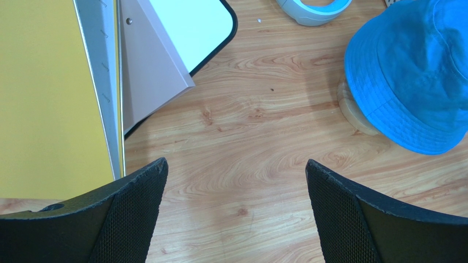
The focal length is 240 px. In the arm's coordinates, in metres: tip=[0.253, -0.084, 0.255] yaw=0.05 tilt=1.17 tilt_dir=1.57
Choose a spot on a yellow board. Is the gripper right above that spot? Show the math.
Yellow board: at (54, 154)
Going straight down, the gripper lands at: (216, 188)
Offset right in the picture ≈ -0.203 m
Offset up in the picture ≈ 0.030 m
Picture right, in the arm's axes = (cos(yaw), sin(yaw)) = (cos(0.05), sin(0.05)) = (0.999, 0.050)
Picture up, in the arm's axes = (-sin(yaw), cos(yaw)) = (-0.050, 0.999)
Move = offset right × picture right + offset up × picture up = -0.203 × (0.999, 0.050) + 0.030 × (-0.050, 0.999) = (-0.204, 0.020) m
Goal = tip + move = (0.253, -0.084) + (-0.204, 0.020) = (0.049, -0.064) m
Length of the move = √((-0.204)² + 0.020²) = 0.205 m
Lined up (within 0.02 m)? 0.205 ≥ 0.02, so no
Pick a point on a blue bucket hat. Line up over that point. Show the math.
Blue bucket hat: at (407, 54)
Going straight down, the gripper lands at: (216, 188)
Offset right in the picture ≈ 0.227 m
Offset up in the picture ≈ 0.161 m
Picture right, in the arm's axes = (cos(yaw), sin(yaw)) = (cos(0.05), sin(0.05)) = (0.999, 0.050)
Picture up, in the arm's axes = (-sin(yaw), cos(yaw)) = (-0.050, 0.999)
Move = offset right × picture right + offset up × picture up = 0.227 × (0.999, 0.050) + 0.161 × (-0.050, 0.999) = (0.219, 0.172) m
Goal = tip + move = (0.253, -0.084) + (0.219, 0.172) = (0.472, 0.088) m
Length of the move = √(0.219² + 0.172²) = 0.278 m
Lined up before the move (within 0.02 m)? 0.278 ≥ 0.02, so no
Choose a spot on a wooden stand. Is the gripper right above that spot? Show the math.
Wooden stand: at (351, 111)
Going straight down, the gripper lands at: (216, 188)
Offset right in the picture ≈ 0.242 m
Offset up in the picture ≈ 0.141 m
Picture right, in the arm's axes = (cos(yaw), sin(yaw)) = (cos(0.05), sin(0.05)) = (0.999, 0.050)
Picture up, in the arm's axes = (-sin(yaw), cos(yaw)) = (-0.050, 0.999)
Move = offset right × picture right + offset up × picture up = 0.242 × (0.999, 0.050) + 0.141 × (-0.050, 0.999) = (0.235, 0.153) m
Goal = tip + move = (0.253, -0.084) + (0.235, 0.153) = (0.488, 0.069) m
Length of the move = √(0.235² + 0.153²) = 0.280 m
Lined up (within 0.02 m)? 0.280 ≥ 0.02, so no
